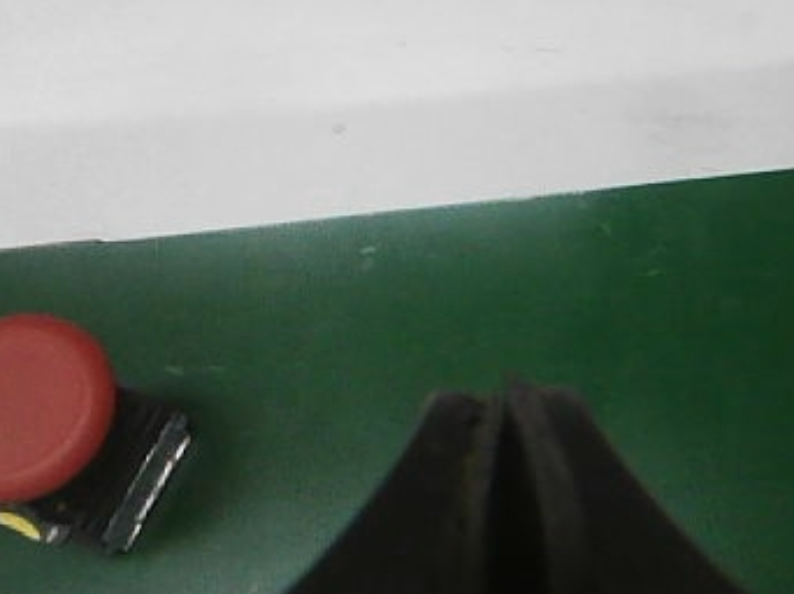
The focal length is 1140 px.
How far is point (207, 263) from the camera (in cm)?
31.5
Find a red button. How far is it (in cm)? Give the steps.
Location: (17, 402)
Edge pixels: (15, 316), (15, 500)
Apparent span = 500 - 316 = 184 px
Actual span ≈ 4.0 cm
Depth = focal length · actual span / apparent span = 1140 · 4.0 / 184 = 24.8 cm
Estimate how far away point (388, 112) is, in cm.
41.3
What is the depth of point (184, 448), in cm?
28.8
